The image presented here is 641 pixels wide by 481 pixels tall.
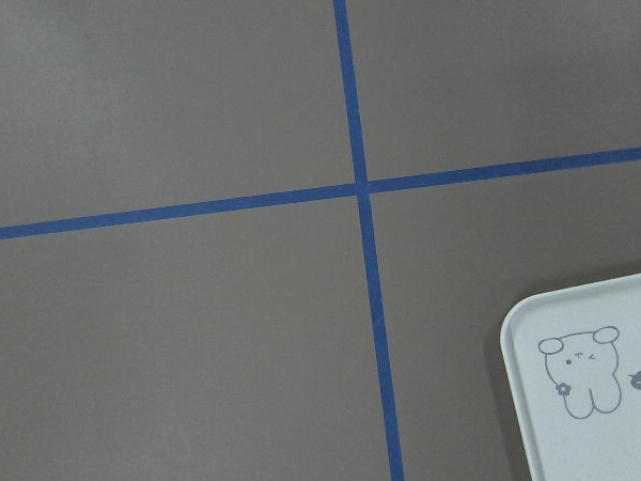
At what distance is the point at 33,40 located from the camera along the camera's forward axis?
0.43m

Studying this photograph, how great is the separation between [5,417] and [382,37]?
43.8 centimetres

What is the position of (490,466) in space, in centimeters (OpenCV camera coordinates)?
(12.9, 17.1, 37.3)

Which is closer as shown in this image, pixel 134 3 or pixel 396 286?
pixel 396 286

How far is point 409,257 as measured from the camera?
15.23 inches

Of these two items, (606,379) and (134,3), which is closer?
(606,379)

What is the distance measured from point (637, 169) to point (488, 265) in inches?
5.27

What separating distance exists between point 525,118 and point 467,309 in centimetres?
15.5

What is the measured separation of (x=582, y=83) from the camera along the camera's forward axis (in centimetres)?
38.1

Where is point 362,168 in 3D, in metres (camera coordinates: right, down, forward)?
(0.034, -0.057, 0.394)

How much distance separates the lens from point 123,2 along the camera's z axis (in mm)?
420

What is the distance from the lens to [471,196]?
15.14 inches

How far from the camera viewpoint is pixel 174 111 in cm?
41.1

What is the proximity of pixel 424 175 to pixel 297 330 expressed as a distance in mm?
158

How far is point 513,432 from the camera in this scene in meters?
0.37

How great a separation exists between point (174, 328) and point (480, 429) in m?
0.25

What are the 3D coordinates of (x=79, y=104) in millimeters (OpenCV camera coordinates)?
(-202, -114, 419)

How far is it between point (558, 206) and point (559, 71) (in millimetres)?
106

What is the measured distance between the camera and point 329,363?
38.9 cm

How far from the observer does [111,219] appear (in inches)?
16.22
